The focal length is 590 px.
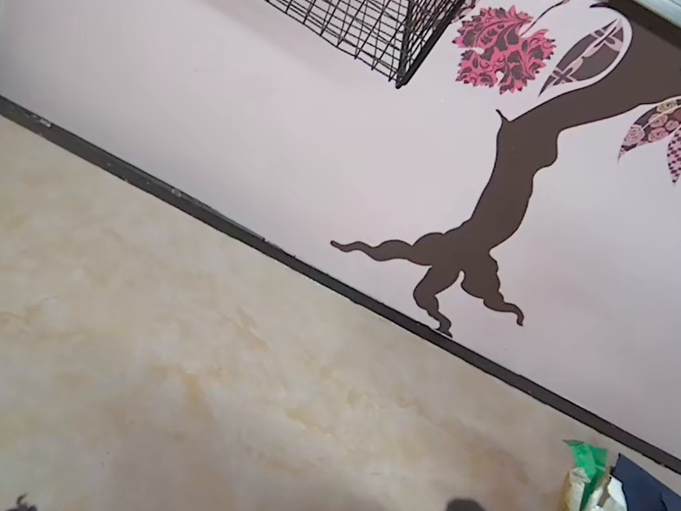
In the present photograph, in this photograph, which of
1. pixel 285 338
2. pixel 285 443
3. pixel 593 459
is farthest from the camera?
pixel 285 338

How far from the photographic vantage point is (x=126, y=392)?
0.503 m

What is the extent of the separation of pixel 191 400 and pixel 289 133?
0.278 meters

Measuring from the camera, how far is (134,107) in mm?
617

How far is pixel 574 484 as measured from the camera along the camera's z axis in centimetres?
46.5

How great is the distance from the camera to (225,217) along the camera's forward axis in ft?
2.309

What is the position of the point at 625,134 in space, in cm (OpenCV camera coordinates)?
(26.0, -11.1, 60.9)

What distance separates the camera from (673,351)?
801 mm

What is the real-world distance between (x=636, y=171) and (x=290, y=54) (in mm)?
356

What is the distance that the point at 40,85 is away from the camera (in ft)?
1.975

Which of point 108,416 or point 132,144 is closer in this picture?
point 108,416

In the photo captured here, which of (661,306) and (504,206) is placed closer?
(504,206)

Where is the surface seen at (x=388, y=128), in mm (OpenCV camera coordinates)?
(44, -125, 619)

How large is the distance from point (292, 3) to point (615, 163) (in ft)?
1.145

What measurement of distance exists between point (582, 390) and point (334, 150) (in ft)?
1.536

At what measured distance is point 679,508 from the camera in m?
0.693

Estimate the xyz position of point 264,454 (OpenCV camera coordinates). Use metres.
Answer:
(-0.074, 0.169, 0.547)

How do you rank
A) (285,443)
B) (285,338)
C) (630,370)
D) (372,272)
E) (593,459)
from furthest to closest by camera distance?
1. (630,370)
2. (372,272)
3. (285,338)
4. (285,443)
5. (593,459)

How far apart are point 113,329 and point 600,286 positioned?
1.788 ft

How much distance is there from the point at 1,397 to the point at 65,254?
0.482 ft

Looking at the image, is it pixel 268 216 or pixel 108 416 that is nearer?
pixel 108 416

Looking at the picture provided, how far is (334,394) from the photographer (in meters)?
0.629

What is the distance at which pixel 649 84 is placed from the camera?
57.1 cm
